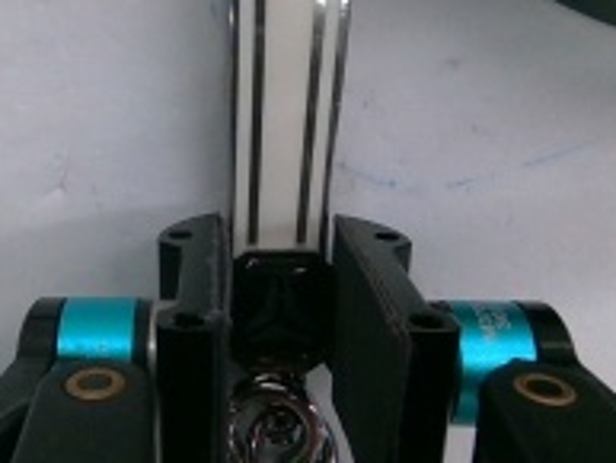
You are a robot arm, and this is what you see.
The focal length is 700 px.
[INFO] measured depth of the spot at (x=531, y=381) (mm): 70
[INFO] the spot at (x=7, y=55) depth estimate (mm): 103
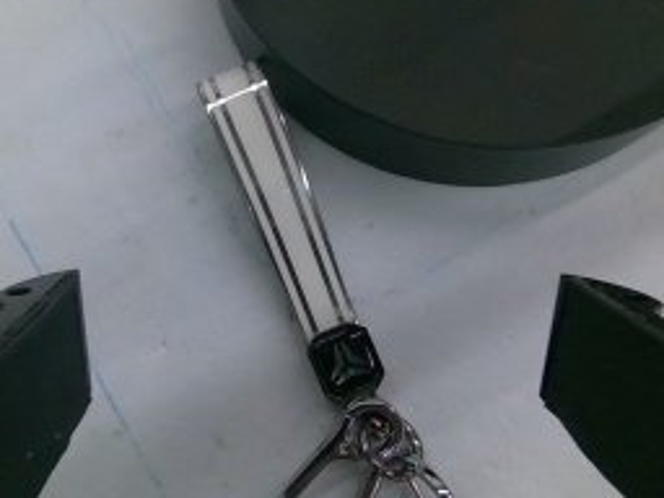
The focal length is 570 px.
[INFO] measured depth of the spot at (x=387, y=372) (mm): 150
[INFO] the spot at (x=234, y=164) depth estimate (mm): 138
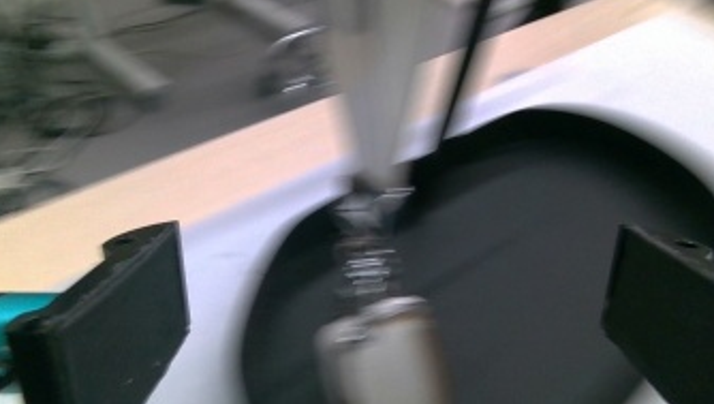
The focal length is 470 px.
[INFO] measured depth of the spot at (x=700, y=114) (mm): 380
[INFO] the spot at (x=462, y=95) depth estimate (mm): 217
